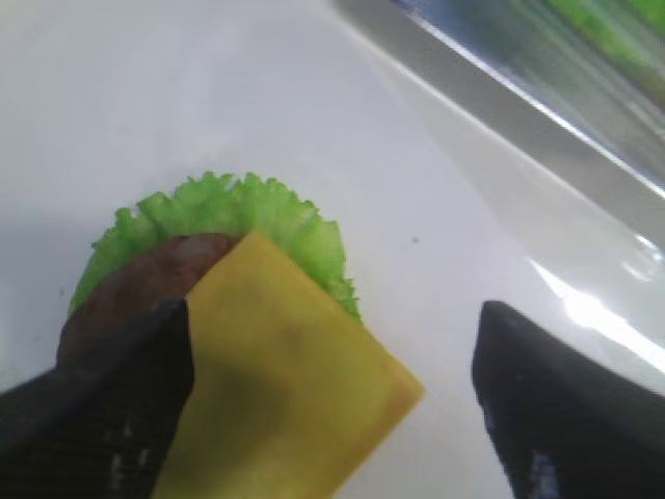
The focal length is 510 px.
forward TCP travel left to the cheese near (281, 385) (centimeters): 3
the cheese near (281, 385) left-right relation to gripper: left
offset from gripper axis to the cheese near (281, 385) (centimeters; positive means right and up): [-2, -4]
